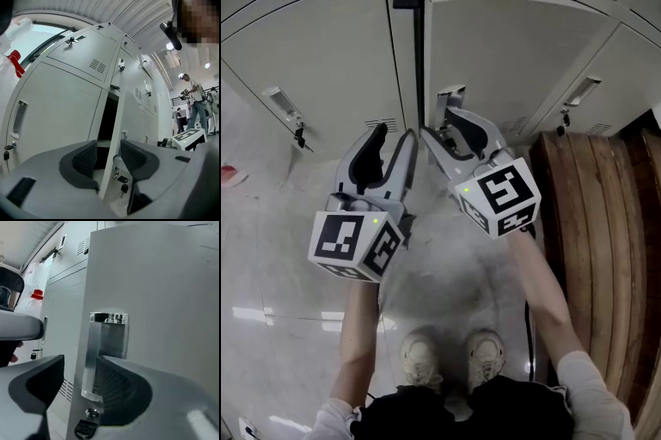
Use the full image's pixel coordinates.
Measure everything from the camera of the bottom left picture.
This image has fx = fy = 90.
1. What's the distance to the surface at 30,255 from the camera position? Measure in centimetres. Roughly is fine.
189 cm
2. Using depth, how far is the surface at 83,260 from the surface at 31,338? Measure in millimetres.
259 mm
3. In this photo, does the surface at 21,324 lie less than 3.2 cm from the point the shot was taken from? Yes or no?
no
